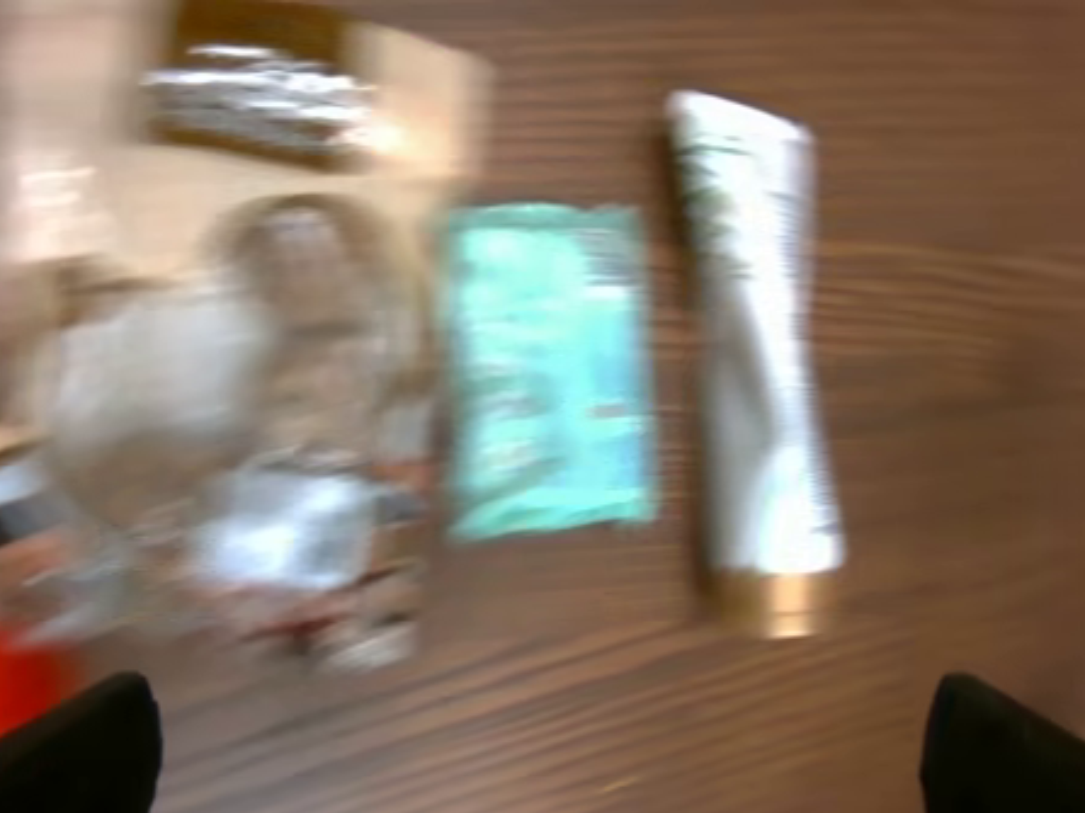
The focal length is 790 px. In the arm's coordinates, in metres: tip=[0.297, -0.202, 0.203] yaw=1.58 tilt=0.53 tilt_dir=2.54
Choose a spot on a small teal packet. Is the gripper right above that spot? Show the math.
Small teal packet: pixel (544, 306)
Spot straight below the gripper: (355, 518)
Offset right in the picture ≈ 0.067 m
Offset up in the picture ≈ 0.075 m
Picture right, in the arm's axes = (cos(yaw), sin(yaw)) = (cos(1.58), sin(1.58)) = (-0.009, 1.000)
Picture up, in the arm's axes = (-sin(yaw), cos(yaw)) = (-1.000, -0.009)
Move = offset right × picture right + offset up × picture up = 0.067 × (-0.009, 1.000) + 0.075 × (-1.000, -0.009) = (-0.076, 0.066) m
Target = tip + move = (0.297, -0.202) + (-0.076, 0.066) = (0.221, -0.136) m
Length of the move = √((-0.076)² + 0.066²) = 0.101 m
Lined up (within 0.02 m)? 0.101 ≥ 0.02, so no
